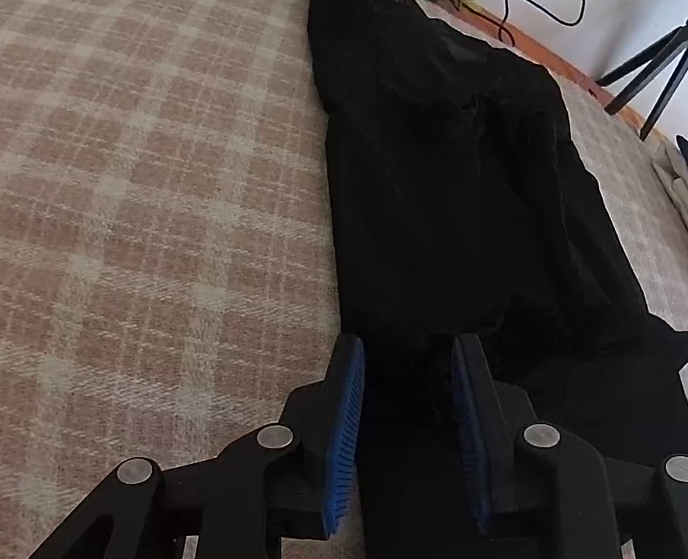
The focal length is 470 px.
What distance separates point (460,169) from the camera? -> Somewhere near 9.5 in.
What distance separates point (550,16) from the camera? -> Somewhere near 17.8 in.
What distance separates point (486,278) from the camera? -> Somewhere near 8.4 in.
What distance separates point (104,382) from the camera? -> Somewhere near 5.2 in.
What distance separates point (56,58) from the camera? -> Somewhere near 6.9 in.
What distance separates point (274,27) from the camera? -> Somewhere near 10.1 in.
